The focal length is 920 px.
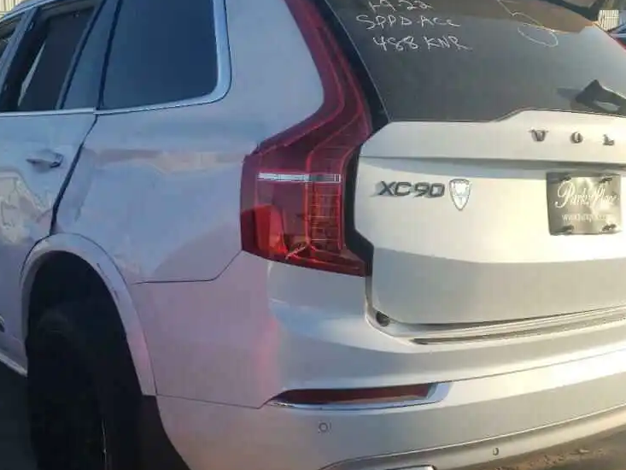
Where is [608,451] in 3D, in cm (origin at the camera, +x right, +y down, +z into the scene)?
(126, 93, 397)

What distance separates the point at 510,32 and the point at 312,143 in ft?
3.15

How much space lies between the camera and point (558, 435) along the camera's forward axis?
8.69 ft

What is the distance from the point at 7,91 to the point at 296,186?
213 centimetres

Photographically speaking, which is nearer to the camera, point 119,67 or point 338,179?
point 338,179

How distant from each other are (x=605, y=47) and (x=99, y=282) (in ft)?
6.31

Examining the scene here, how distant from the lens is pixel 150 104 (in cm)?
293

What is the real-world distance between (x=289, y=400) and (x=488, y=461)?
0.60 meters

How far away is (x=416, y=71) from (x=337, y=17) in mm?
267

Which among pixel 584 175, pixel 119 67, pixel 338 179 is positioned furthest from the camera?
pixel 119 67

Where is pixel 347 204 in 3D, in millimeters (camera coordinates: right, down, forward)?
(84, -76, 2307)

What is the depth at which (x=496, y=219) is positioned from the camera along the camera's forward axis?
2.52 m

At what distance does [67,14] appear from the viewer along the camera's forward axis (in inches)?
149

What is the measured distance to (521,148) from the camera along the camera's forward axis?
8.35 ft

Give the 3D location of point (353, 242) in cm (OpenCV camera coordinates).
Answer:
(10, 2, 232)

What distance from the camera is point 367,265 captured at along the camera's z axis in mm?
2334

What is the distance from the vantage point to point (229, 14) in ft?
9.07

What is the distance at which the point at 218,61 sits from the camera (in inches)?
108

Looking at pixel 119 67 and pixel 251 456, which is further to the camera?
pixel 119 67

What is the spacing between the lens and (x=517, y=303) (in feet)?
8.48

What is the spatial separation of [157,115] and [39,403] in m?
1.16

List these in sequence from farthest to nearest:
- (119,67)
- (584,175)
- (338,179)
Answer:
(119,67) > (584,175) > (338,179)
